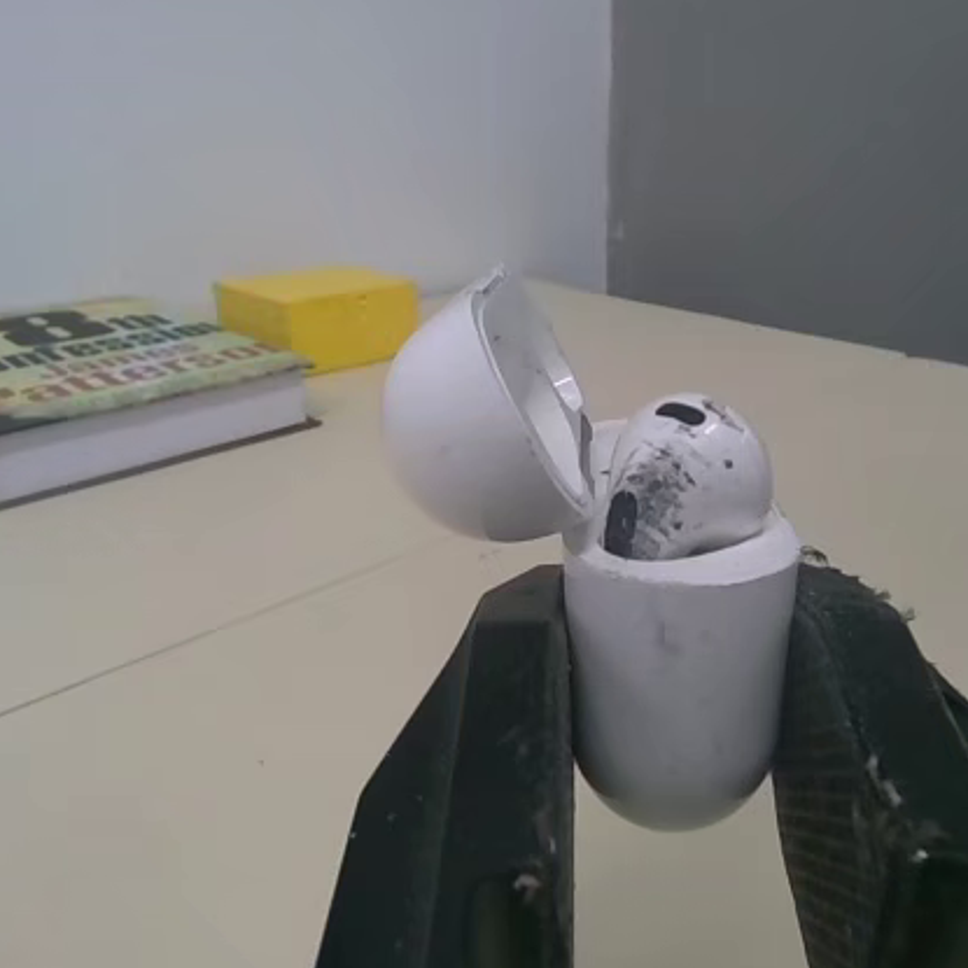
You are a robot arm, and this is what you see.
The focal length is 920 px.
I'm wondering whether the seated earbud at pixel column 691, row 470 is less wide than 3cm. Return a boolean. Answer: true
depth from camera for the seated earbud at pixel column 691, row 470
I need it in cm. Answer: 7.3cm
what is distance of the lid at pixel column 484, row 407 to the camera
I need it in cm. Answer: 6.9cm
what's the real distance the lid at pixel column 484, row 407 to the seated earbud at pixel column 691, row 470
I need it in cm. Answer: 1.7cm
